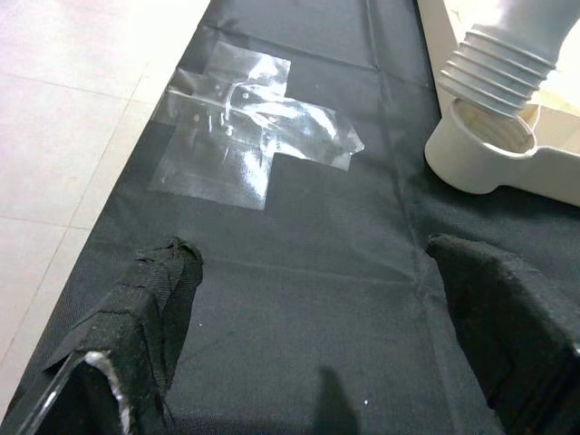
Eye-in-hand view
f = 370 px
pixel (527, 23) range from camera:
18.0 cm
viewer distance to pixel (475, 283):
8.2 cm
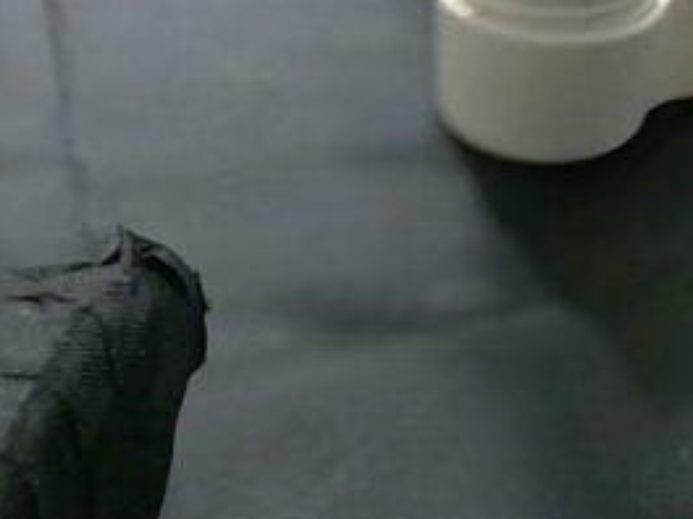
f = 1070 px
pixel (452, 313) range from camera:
22.0 cm
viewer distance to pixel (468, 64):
25.3 cm
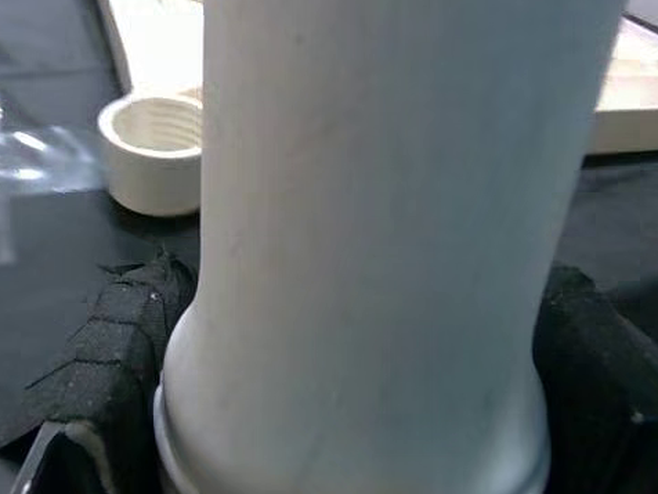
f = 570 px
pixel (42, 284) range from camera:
22.6 cm
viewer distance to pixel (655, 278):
31.0 cm
